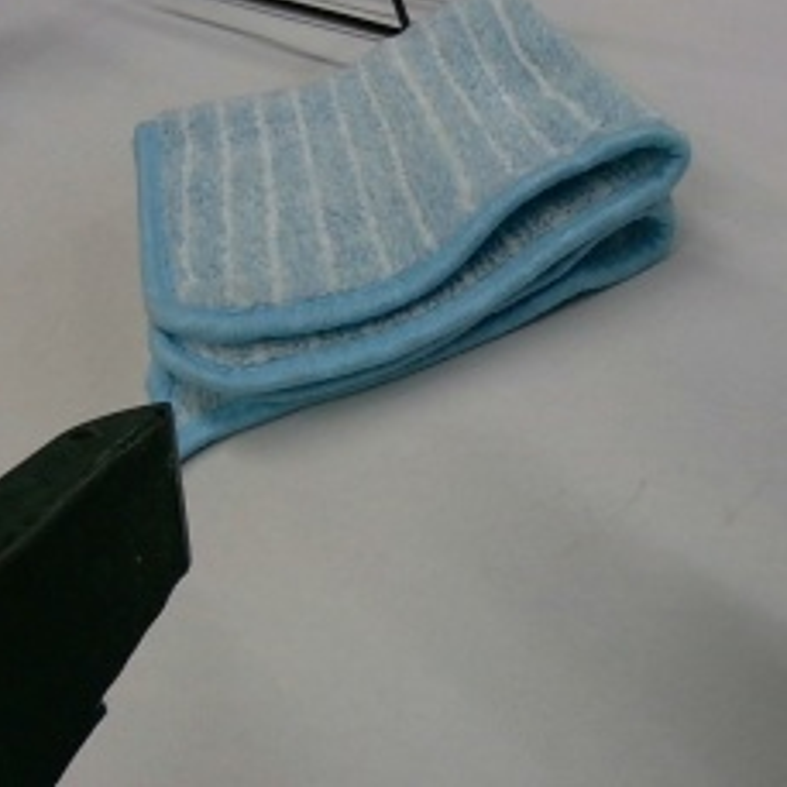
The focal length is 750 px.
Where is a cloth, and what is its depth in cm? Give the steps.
Pixel: (414, 221)
Edges: (145, 300), (636, 103)
Apparent size = √((636 − 145)² + (300 − 103)²) = 529 px
Actual size ≈ 14.0 cm
Depth = focal length × actual size / apparent size = 750 × 14.0 / 529 = 19.8 cm
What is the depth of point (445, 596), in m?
0.153
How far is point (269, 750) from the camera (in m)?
0.142
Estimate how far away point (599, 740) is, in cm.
13.0
